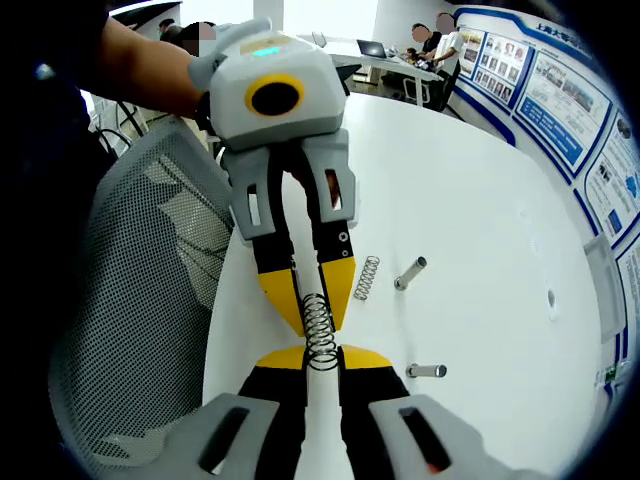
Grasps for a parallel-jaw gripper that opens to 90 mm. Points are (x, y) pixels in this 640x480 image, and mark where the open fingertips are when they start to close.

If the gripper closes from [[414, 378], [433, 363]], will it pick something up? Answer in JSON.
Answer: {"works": true}

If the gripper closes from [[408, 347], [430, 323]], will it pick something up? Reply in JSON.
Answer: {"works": false, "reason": "misses"}

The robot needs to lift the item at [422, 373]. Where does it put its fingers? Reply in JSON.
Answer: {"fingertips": [[412, 384], [436, 358]]}

